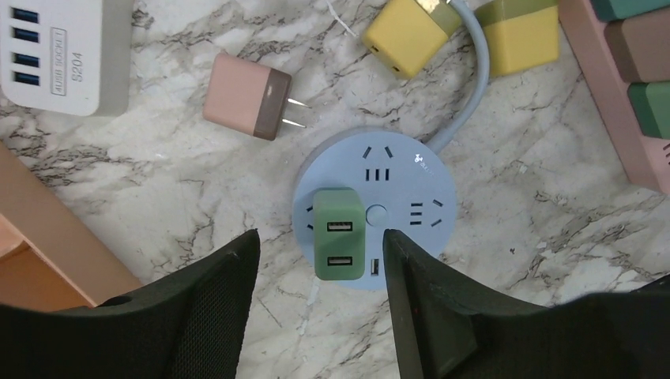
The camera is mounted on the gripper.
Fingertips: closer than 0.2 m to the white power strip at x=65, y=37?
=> yes
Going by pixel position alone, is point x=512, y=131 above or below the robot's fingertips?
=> above
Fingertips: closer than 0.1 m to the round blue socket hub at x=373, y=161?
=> yes
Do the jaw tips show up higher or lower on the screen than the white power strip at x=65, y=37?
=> lower
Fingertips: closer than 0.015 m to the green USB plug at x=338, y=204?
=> no
